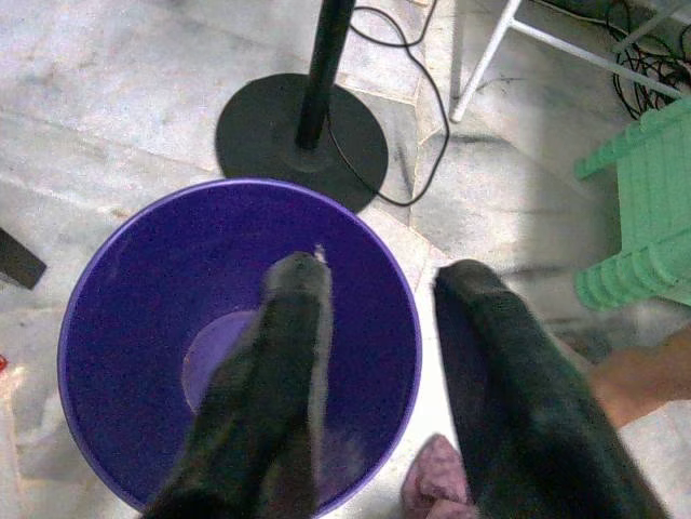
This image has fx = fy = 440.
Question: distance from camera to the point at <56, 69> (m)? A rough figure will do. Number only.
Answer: 0.69

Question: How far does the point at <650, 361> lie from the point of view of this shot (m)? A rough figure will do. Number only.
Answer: 0.57

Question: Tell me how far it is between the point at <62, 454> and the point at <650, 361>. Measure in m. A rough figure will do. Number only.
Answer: 0.74

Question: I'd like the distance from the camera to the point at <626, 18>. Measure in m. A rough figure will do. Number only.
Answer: 1.07

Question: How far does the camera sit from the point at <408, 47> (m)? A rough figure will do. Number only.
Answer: 0.88

